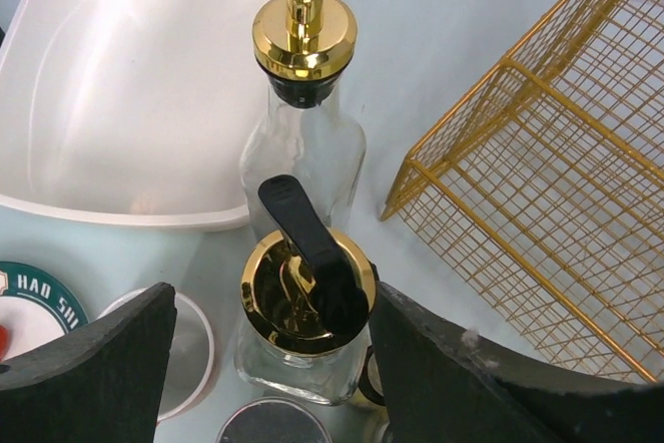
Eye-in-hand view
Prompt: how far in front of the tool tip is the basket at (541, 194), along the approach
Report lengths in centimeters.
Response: 19.2

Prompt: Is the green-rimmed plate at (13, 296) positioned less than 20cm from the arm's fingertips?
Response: no

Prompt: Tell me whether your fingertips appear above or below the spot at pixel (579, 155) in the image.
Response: below

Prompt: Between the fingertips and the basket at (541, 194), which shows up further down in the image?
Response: the fingertips

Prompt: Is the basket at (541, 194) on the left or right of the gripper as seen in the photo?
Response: right

